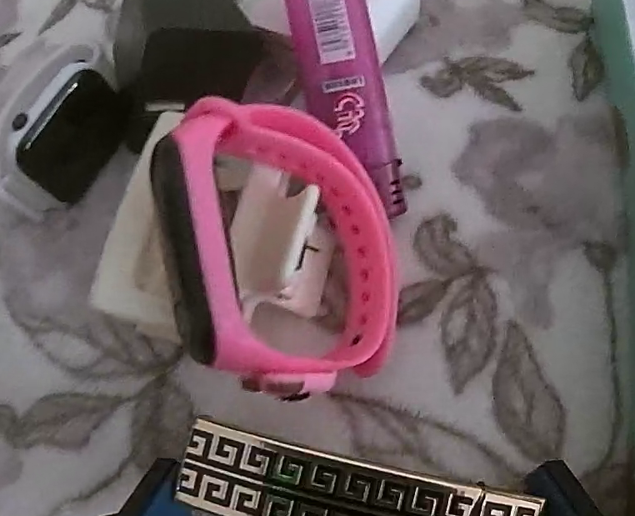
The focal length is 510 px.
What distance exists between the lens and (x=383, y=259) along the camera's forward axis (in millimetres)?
117

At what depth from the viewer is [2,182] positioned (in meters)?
0.133

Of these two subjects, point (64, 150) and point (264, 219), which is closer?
point (264, 219)

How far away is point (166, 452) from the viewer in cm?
12.2

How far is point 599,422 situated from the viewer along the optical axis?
11.1 centimetres

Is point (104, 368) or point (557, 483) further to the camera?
point (104, 368)

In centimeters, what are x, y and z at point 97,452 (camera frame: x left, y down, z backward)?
(6.2, 5.1, -12.5)

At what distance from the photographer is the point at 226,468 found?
10.1 centimetres

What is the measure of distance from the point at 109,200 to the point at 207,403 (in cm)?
7.2

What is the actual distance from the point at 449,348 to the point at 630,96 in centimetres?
8.6

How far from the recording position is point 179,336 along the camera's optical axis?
0.355ft

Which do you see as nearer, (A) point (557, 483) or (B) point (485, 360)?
(A) point (557, 483)

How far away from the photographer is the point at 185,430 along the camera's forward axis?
0.407ft

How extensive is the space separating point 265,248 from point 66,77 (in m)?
0.086

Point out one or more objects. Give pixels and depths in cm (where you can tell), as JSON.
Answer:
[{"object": "white smartwatch", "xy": [57, 136], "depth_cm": 13.6}, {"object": "gold-and-black patterned bar", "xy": [357, 509], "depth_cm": 9.5}, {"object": "magenta tube", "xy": [345, 62], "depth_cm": 11.9}, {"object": "floral blanket", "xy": [430, 278], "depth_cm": 13.0}, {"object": "pink watch band", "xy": [280, 239]}]

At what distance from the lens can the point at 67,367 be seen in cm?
13.5

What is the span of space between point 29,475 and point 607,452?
0.161m

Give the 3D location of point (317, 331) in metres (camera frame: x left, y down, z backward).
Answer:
(0.000, 0.019, -0.129)
